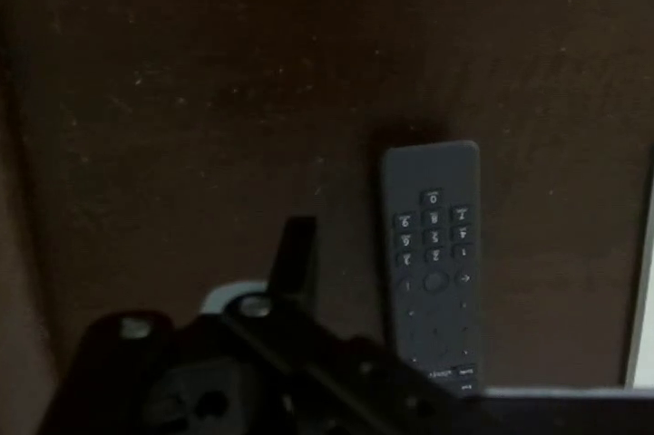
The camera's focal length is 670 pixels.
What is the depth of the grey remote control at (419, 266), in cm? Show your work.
True span ≈ 4.5 cm
Opposite edges: (384, 267), (478, 266)
Apparent span = √((478 − 384)² + (267 − 266)²) = 94 px
Depth = focal length × true span / apparent span = 670 × 4.5 / 94 = 32.1 cm
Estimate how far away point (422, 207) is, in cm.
29.9
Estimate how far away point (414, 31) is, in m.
0.307
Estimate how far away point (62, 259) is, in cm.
30.9
